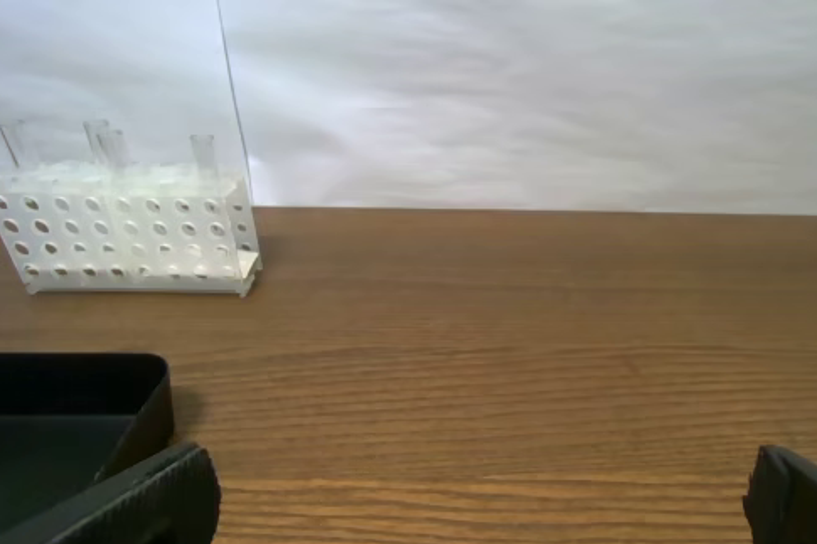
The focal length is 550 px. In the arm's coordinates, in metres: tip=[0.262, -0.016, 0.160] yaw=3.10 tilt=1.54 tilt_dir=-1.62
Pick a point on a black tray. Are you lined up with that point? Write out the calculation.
Black tray: pixel (58, 418)
Going straight down, the gripper lands: below the image
Error right in the image ≈ -0.253 m
Error up in the image ≈ 0.178 m
Image right, in the arm's axes = (cos(yaw), sin(yaw)) = (cos(3.10), sin(3.10)) = (-0.999, 0.042)
Image up, in the arm's axes = (-sin(yaw), cos(yaw)) = (-0.042, -0.999)
Move = error right · image right + error up · image up = -0.253 · (-0.999, 0.042) + 0.178 · (-0.042, -0.999) = (0.245, -0.188) m
Goal = tip + move = (0.262, -0.016) + (0.245, -0.188) = (0.507, -0.204) m
Distance to move = √(0.245² + (-0.188)²) = 0.309 m
Lined up (within 0.02 m)? 0.309 ≥ 0.02, so no
